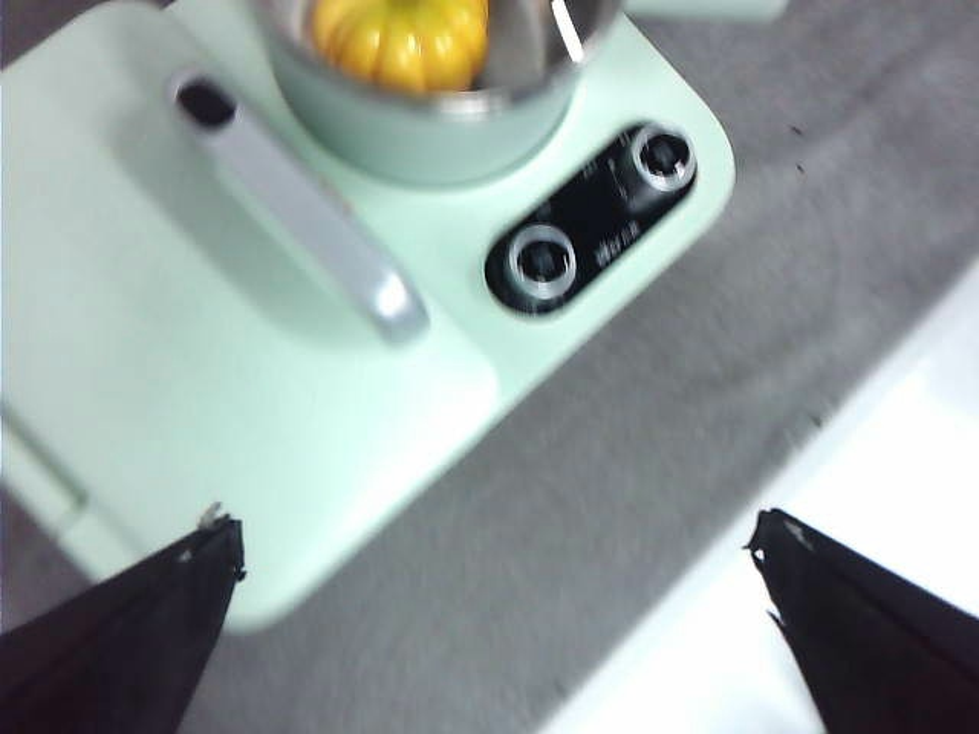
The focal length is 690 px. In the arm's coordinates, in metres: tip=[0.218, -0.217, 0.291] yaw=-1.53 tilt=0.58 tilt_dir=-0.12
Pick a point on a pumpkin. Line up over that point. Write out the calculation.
Pumpkin: at (416, 46)
Where the gripper would land: (452, 521)
Error right in the picture ≈ -0.023 m
Error up in the picture ≈ 0.202 m
Picture right, in the arm's axes = (cos(yaw), sin(yaw)) = (cos(-1.53), sin(-1.53)) = (0.041, -0.999)
Picture up, in the arm's axes = (-sin(yaw), cos(yaw)) = (0.999, 0.041)
Move = error right · picture right + error up · picture up = -0.023 · (0.041, -0.999) + 0.202 · (0.999, 0.041) = (0.201, 0.031) m
New position = tip + move = (0.218, -0.217) + (0.201, 0.031) = (0.419, -0.186) m
Length of the move = √(0.201² + 0.031²) = 0.203 m
Lined up before the move (within 0.02 m)? 0.203 ≥ 0.02, so no
